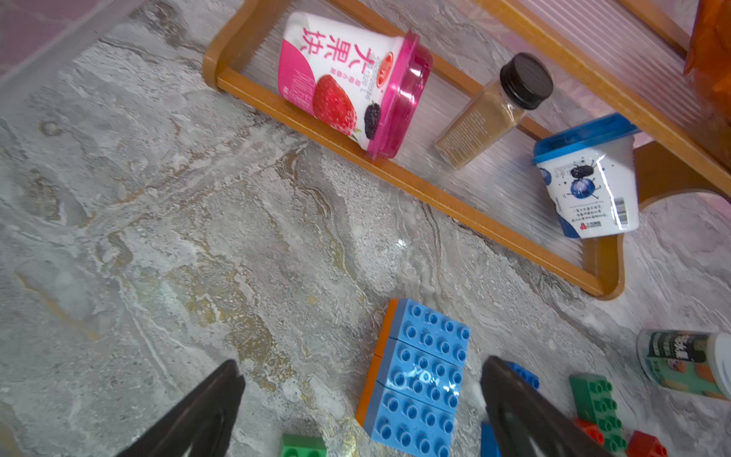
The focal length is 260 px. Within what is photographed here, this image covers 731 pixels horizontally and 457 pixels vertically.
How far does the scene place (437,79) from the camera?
0.331 m

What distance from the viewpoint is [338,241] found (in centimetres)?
24.5

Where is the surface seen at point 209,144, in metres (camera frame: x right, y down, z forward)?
(-0.138, -0.068, 0.231)

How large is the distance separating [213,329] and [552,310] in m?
0.361

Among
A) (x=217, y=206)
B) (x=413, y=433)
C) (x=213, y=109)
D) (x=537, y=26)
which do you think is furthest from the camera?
(x=213, y=109)

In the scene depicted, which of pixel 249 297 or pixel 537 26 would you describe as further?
pixel 249 297

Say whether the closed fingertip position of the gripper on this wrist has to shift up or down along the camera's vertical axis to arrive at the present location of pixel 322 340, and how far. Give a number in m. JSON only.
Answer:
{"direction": "down", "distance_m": 0.042}

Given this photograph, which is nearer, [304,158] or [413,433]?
[413,433]

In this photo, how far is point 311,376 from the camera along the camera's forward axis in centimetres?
20.9

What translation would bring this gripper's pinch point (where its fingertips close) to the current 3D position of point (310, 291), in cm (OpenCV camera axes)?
(-4.6, 0.4, 13.0)

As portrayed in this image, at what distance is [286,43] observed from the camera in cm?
19.8

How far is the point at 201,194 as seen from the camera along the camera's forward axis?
21.8cm

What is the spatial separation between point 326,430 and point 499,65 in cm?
50.0

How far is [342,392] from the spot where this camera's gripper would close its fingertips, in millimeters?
143

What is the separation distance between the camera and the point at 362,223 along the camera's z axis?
25.8cm

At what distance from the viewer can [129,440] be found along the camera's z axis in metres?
0.166

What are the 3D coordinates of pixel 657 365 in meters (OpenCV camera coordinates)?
(0.364, 0.163, 0.315)

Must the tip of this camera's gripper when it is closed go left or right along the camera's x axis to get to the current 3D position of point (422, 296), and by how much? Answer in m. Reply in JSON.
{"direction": "right", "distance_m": 0.060}

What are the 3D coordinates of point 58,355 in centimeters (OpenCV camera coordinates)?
(-19.7, 8.0, 16.5)

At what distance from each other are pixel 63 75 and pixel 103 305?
0.590ft

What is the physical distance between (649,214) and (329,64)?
0.566 metres

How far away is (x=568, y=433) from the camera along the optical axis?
61mm

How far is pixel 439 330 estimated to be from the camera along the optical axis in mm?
213

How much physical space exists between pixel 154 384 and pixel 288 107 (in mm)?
226

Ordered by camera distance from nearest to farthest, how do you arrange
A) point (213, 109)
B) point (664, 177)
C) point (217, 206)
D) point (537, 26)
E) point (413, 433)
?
point (537, 26) → point (413, 433) → point (217, 206) → point (213, 109) → point (664, 177)

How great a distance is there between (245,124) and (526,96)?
0.806 feet
